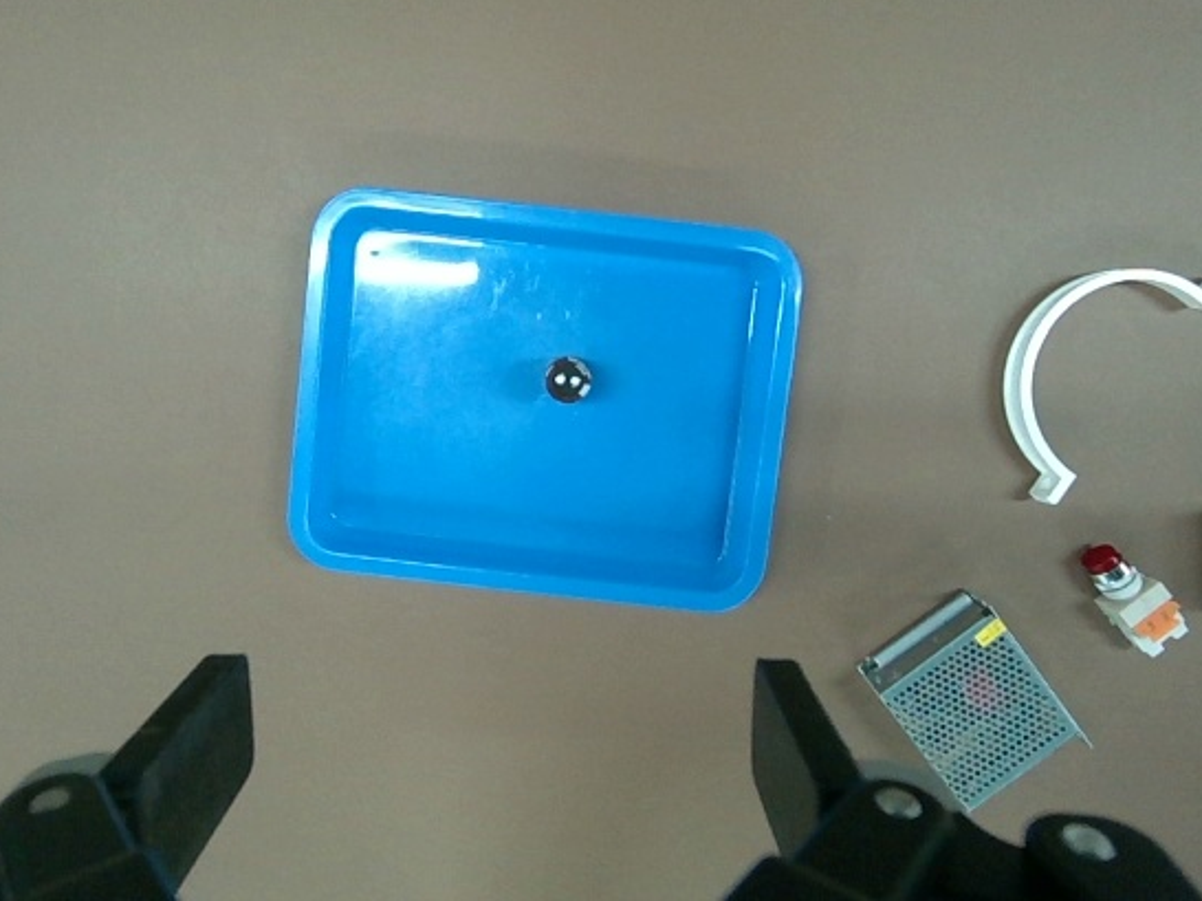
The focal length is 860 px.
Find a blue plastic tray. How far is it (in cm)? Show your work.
Pixel: (357, 507)
Opposite edges: (299, 373), (787, 427)
Span in pixels = sqrt((787 - 299)**2 + (427 - 373)**2) = 491 px
True span ~ 33.7 cm
Depth = focal length * true span / span in pixels = 860 * 33.7 / 491 = 59.0 cm
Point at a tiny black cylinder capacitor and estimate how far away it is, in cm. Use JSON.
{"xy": [571, 380], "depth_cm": 55.6}
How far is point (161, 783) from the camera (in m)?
0.117
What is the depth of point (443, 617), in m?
0.623
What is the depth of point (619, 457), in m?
0.613
